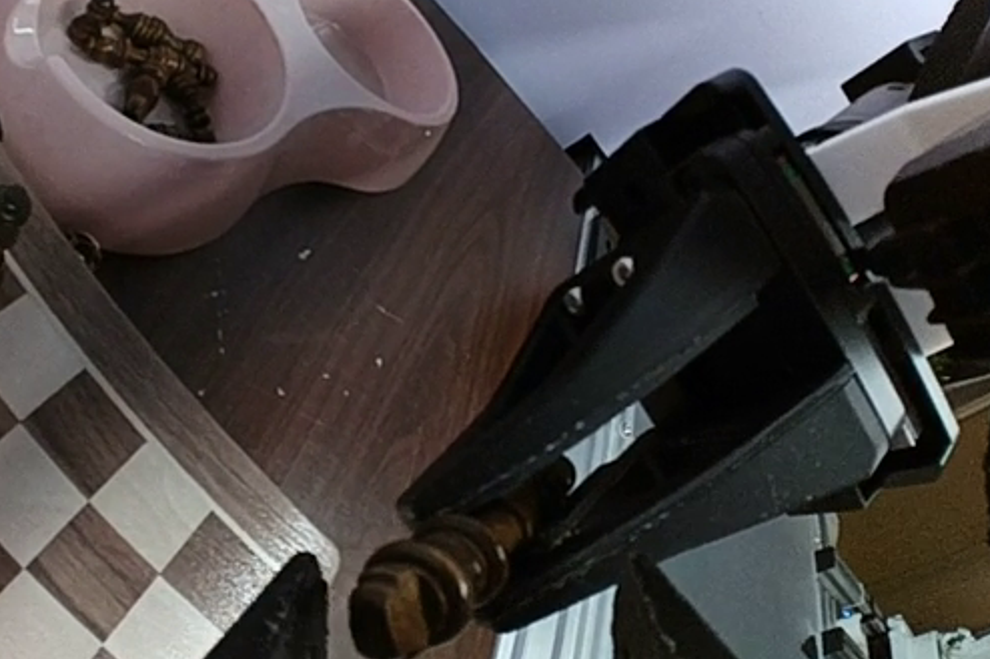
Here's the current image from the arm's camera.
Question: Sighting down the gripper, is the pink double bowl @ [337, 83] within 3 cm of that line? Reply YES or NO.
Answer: NO.

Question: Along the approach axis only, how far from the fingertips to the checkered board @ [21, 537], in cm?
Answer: 3.4 cm.

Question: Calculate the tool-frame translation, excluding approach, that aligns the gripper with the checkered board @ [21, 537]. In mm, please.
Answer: Left: 124 mm, down: 48 mm.

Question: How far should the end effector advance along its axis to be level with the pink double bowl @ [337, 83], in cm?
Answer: 26.4 cm.

